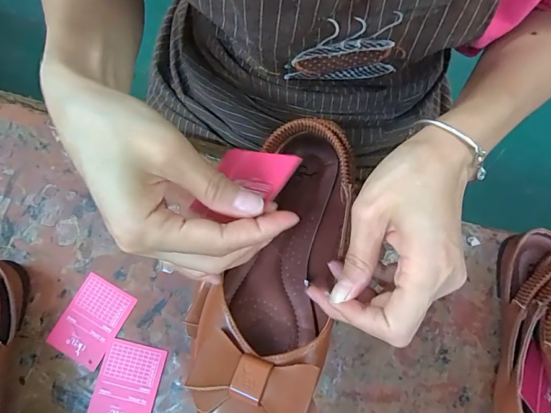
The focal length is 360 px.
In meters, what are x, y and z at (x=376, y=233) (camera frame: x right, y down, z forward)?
(0.058, 0.016, 0.211)

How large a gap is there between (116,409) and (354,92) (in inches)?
14.52

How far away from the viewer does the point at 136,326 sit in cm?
34.2

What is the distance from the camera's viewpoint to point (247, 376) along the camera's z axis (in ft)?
0.70

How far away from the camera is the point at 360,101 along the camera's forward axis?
365mm

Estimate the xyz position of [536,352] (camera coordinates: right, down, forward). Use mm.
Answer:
(199, 111, 284)

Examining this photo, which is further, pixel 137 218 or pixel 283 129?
pixel 283 129

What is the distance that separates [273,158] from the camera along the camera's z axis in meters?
0.23

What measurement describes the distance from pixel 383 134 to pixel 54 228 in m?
0.36

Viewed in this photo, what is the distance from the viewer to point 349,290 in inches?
8.38

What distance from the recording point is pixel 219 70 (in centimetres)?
38.1

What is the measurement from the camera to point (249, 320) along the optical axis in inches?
10.36

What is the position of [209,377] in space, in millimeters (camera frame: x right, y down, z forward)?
(-40, 102, 218)

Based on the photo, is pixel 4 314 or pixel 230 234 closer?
pixel 230 234

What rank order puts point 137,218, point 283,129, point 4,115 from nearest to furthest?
point 137,218 → point 283,129 → point 4,115

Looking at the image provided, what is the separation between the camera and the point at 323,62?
0.895ft

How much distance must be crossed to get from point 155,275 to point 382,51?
0.28m

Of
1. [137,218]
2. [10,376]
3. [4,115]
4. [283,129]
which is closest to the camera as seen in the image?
[137,218]

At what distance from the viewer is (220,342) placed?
0.755 feet

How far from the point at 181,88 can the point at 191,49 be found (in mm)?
57

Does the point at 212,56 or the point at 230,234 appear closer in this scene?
the point at 230,234

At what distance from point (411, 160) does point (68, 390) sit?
0.35 metres

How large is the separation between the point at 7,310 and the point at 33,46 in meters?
1.47
